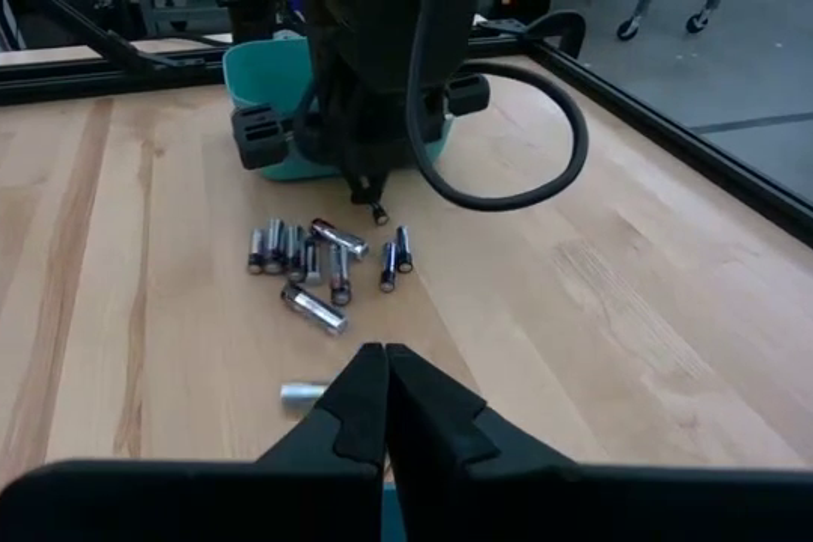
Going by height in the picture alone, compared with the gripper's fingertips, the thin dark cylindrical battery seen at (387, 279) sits higher.
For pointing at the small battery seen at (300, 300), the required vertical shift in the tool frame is down.
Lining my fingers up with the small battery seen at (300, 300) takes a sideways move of 3.7 cm left.
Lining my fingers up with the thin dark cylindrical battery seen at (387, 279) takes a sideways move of 2.1 cm right.
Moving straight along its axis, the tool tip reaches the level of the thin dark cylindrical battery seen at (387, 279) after 21.4 cm.
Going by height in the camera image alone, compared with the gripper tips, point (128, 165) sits higher.
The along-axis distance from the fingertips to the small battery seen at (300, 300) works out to 19.8 cm.
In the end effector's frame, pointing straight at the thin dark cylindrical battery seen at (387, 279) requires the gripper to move down.
